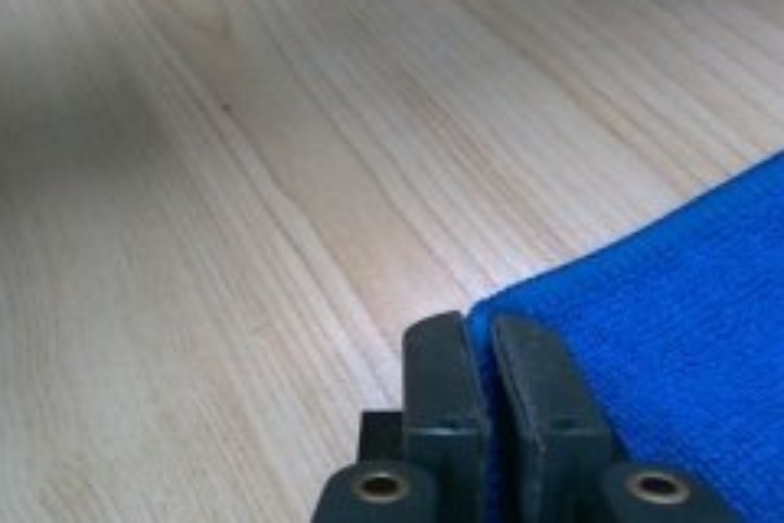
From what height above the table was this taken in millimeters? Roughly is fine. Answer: The camera is at 116 mm.
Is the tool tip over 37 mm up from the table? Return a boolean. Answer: False
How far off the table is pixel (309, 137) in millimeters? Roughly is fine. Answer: Its height is 0 mm.
